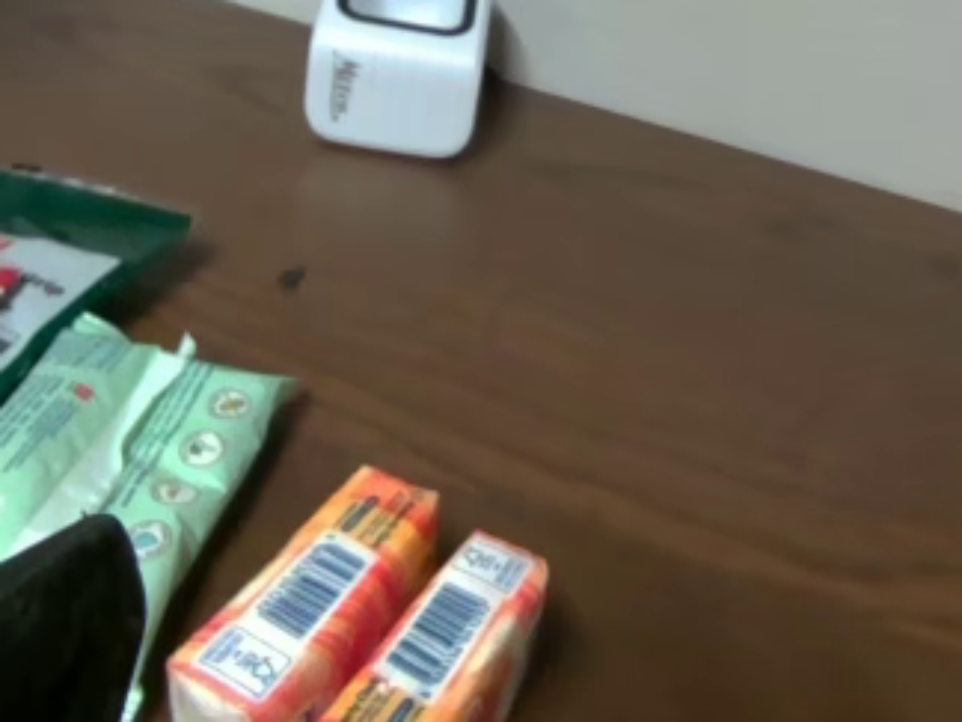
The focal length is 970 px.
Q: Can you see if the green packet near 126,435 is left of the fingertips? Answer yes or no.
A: yes
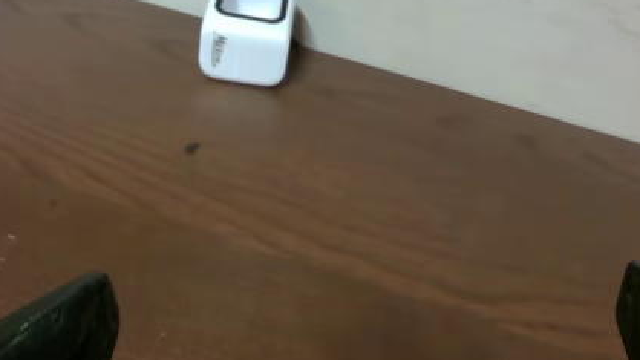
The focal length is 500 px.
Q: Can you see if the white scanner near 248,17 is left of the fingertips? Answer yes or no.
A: yes
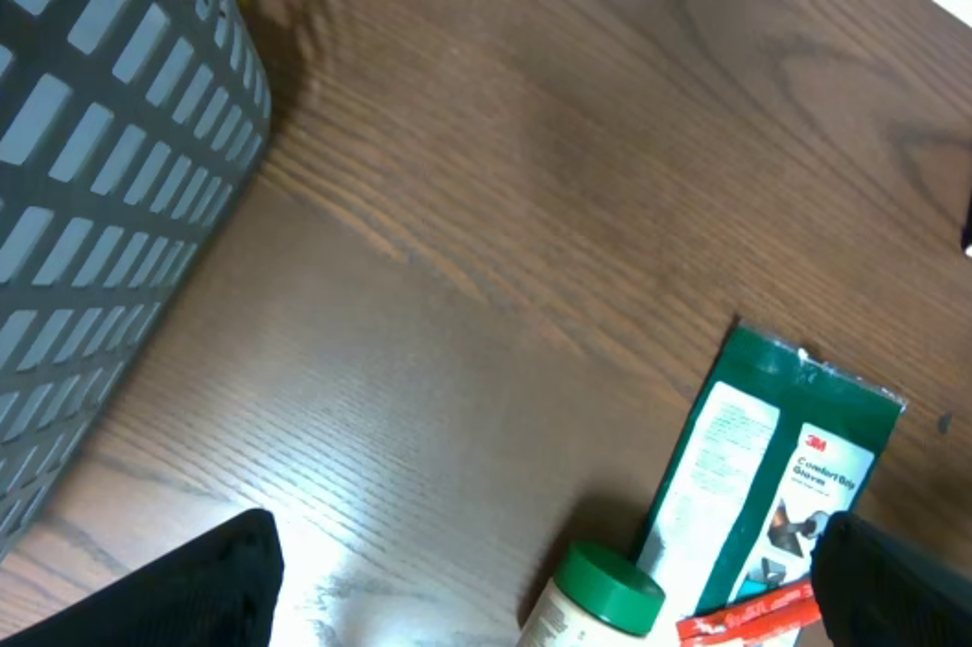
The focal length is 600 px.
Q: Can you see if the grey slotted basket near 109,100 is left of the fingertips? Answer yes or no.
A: yes
